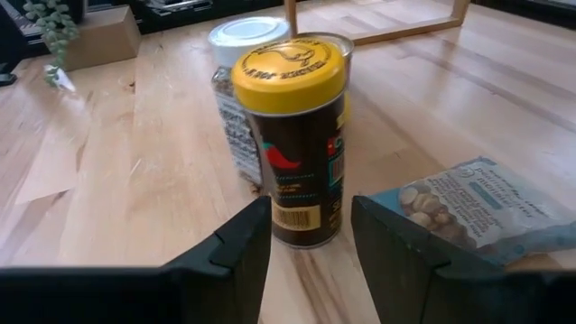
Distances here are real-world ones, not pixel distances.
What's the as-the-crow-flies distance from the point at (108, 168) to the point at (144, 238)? ~9.4 centimeters
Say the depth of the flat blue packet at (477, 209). About 15.5 centimeters from the camera.
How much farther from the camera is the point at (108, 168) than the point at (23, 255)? Close to 5.9 centimeters.
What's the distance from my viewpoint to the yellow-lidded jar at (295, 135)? It's 12.1 centimeters away.
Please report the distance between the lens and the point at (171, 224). About 19.8 centimeters from the camera.
